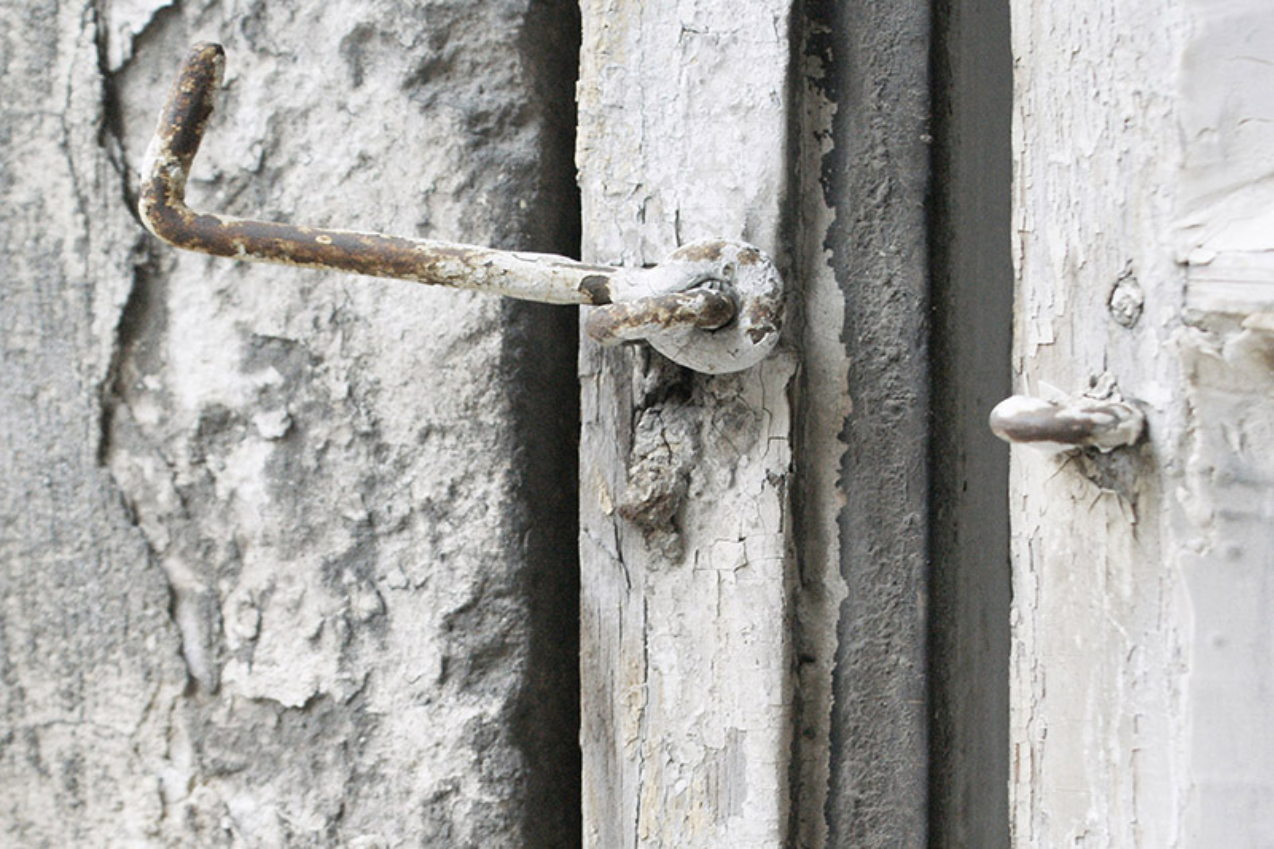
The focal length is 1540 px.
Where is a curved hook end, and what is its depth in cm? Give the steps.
Position in the image: (179, 140)
Edges: (155, 233), (207, 42)
Apparent size = sqrt((207 - 155)^2 + (233 - 42)^2) = 198 px
Physical size ≈ 3.1 cm
Distance from the camera = focal length * physical size / apparent size = 1540 * 3.1 / 198 = 24.1 cm
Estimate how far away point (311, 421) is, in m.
0.277
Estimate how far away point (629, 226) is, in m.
0.260
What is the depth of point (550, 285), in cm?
24.1
